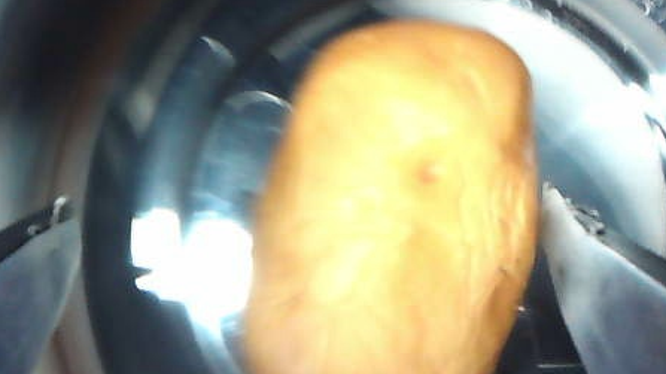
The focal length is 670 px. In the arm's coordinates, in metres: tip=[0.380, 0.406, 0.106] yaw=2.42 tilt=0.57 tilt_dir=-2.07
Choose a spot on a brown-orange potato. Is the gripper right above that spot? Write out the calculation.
Brown-orange potato: pixel (401, 210)
Spot straight below the gripper: (315, 218)
Error right in the picture ≈ 0.017 m
Error up in the picture ≈ 0.002 m
Picture right, in the arm's axes = (cos(yaw), sin(yaw)) = (cos(2.42), sin(2.42)) = (-0.751, 0.661)
Picture up, in the arm's axes = (-sin(yaw), cos(yaw)) = (-0.661, -0.751)
Move = error right · picture right + error up · picture up = 0.017 · (-0.751, 0.661) + 0.002 · (-0.661, -0.751) = (-0.014, 0.010) m
Target = tip + move = (0.380, 0.406) + (-0.014, 0.010) = (0.366, 0.416) m
Distance to move = √((-0.014)² + 0.010²) = 0.017 m
Lined up (within 0.02 m)? 0.017 < 0.02, so yes
